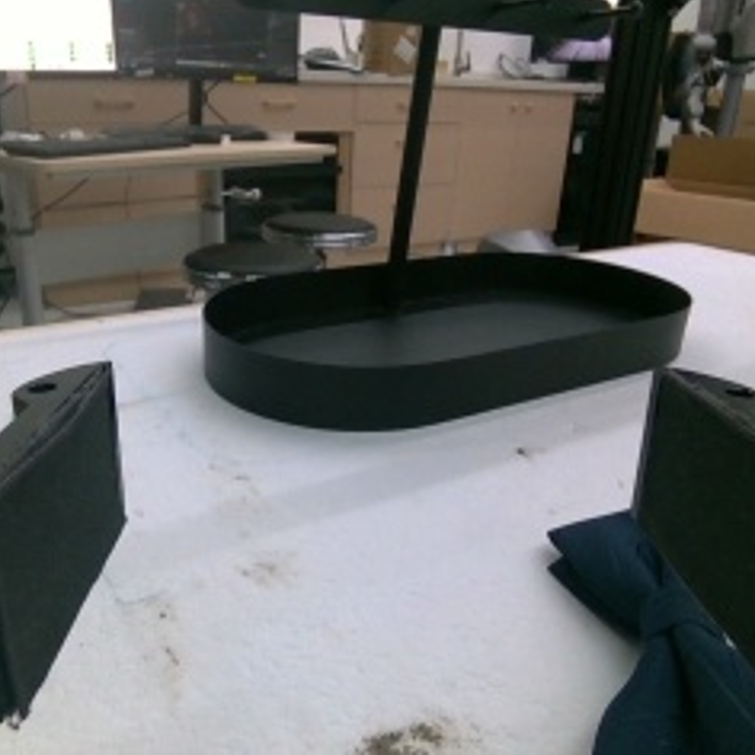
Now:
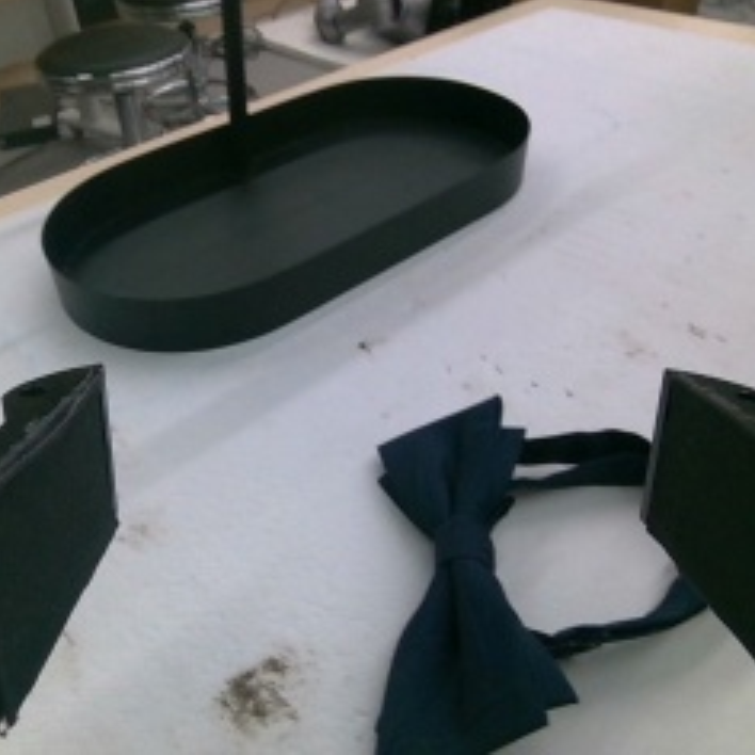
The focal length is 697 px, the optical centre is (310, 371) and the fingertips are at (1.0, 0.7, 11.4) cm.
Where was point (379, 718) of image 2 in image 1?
out of view
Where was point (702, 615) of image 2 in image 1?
out of view
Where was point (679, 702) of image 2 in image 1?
out of view
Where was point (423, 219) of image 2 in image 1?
[579, 358]
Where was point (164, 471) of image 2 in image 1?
[298, 522]
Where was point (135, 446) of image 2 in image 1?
[268, 496]
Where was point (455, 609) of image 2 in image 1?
[684, 681]
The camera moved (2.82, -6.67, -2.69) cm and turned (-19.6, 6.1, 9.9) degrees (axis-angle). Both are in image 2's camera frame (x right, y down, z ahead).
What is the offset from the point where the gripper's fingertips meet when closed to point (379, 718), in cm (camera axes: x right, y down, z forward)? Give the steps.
Same point in image 1: out of view, so can't triangulate
Depth ≈ 18.1 cm
Right of the camera = (x - centre x) × depth / focal length = (379 - 310) × 18.1 / 697 = 1.8 cm
Down from the camera = (y - centre y) × depth / focal length = (718 - 371) × 18.1 / 697 = 9.0 cm
Offset = (right, down, depth) - fingertips = (1.8, 9.0, 18.1) - (1.0, 0.7, 11.4) = (0.8, 8.3, 6.7) cm
Is that point where the fingertips would close? no
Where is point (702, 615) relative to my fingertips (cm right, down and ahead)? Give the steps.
Same point in image 1: out of view, so can't triangulate
Depth ≈ 20.8 cm
Right of the camera ≈ 11.8 cm
Down from the camera ≈ 7.4 cm
Offset = (right, down, depth) - fingertips = (11.8, 7.4, 20.8) - (1.0, 0.7, 11.4) = (10.8, 6.7, 9.4) cm
Is that point where the fingertips would close? no
